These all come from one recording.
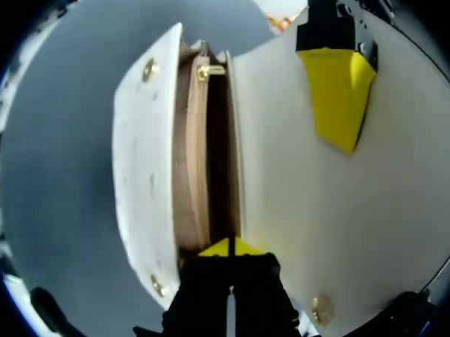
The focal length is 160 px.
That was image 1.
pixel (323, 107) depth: 5 cm
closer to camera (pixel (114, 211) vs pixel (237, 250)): pixel (237, 250)
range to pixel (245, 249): 9 cm
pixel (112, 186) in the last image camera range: 15 cm
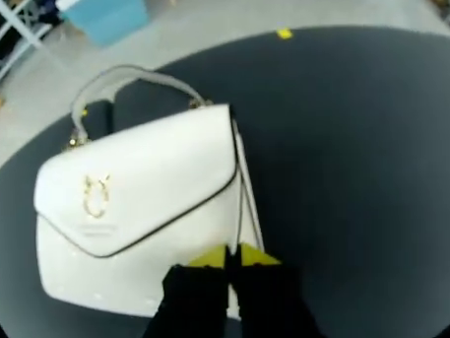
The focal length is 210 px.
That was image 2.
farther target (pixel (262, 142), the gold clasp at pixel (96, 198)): pixel (262, 142)
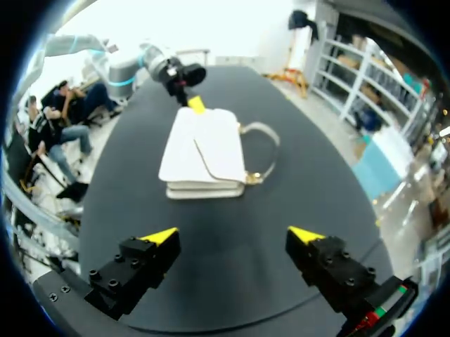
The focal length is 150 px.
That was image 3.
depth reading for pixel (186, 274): 18 cm
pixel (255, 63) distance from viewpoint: 234 cm
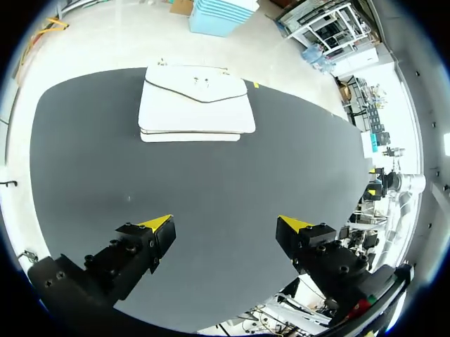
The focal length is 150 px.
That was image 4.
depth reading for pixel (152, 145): 24 cm
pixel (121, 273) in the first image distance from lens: 14 cm
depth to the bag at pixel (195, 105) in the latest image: 21 cm
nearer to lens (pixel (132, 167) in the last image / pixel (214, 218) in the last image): pixel (132, 167) in the last image
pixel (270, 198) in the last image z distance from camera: 36 cm
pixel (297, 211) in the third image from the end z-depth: 17 cm
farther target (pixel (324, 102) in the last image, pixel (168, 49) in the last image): pixel (324, 102) in the last image
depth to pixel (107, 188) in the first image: 15 cm
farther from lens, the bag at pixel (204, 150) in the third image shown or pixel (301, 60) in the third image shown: pixel (301, 60) in the third image shown
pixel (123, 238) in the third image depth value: 19 cm
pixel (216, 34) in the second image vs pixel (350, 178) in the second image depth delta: 104 cm
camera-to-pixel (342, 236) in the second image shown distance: 16 cm
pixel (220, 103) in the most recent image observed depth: 23 cm
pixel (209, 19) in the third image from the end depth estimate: 126 cm
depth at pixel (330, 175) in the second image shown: 17 cm
